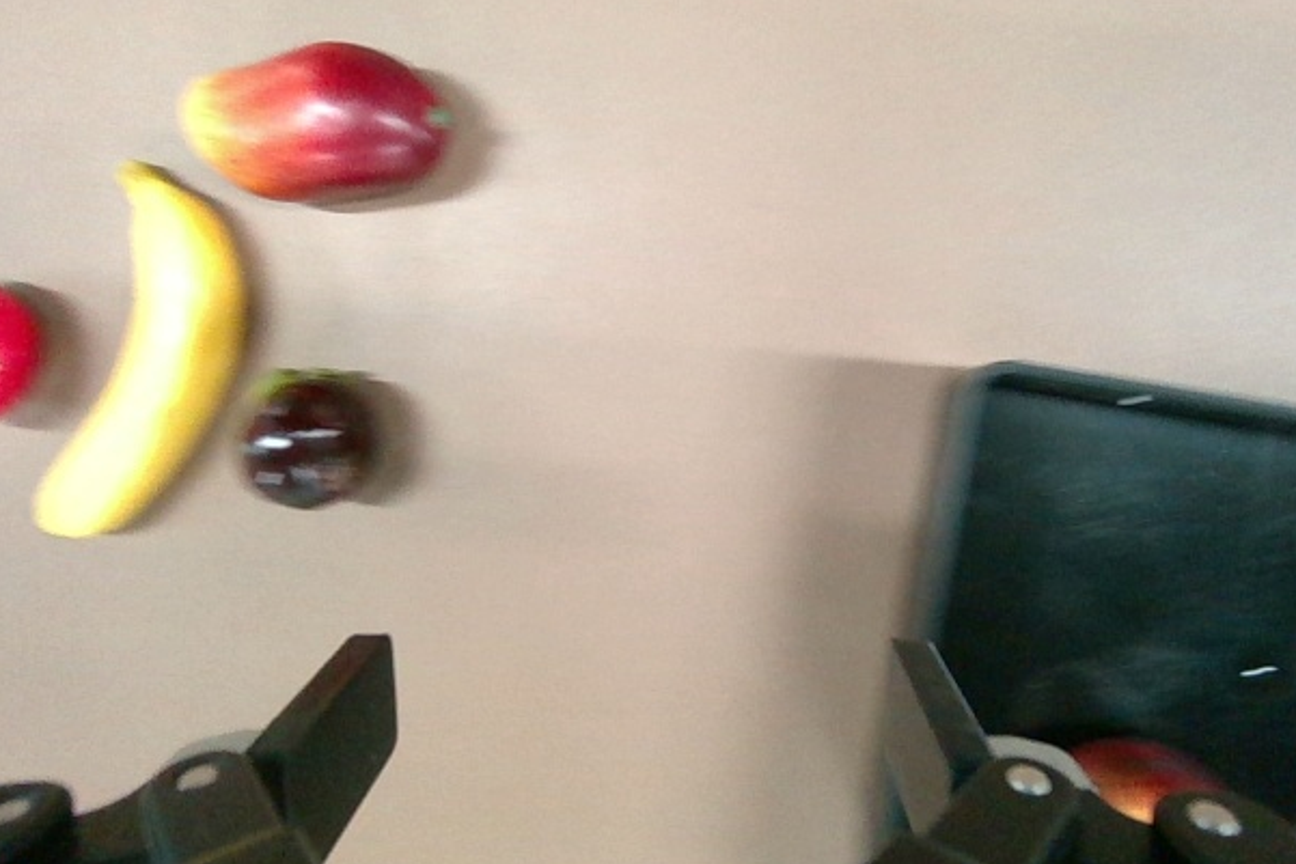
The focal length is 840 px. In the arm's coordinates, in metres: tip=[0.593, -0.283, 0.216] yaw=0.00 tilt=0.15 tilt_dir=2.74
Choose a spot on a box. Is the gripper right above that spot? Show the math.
Box: at (1172, 531)
Where the gripper would land: (737, 486)
Error right in the picture ≈ 0.187 m
Error up in the picture ≈ -0.018 m
Picture right, in the arm's axes = (cos(yaw), sin(yaw)) = (cos(0.00), sin(0.00)) = (1.000, 0.000)
Picture up, in the arm's axes = (-sin(yaw), cos(yaw)) = (0.000, 1.000)
Move = error right × picture right + error up × picture up = 0.187 × (1.000, 0.000) + (-0.018) × (0.000, 1.000) = (0.187, -0.018) m
Target = tip + move = (0.593, -0.283) + (0.187, -0.018) = (0.780, -0.301) m
Length of the move = √(0.187² + (-0.018)²) = 0.188 m
Lined up (within 0.02 m)? 0.188 ≥ 0.02, so no
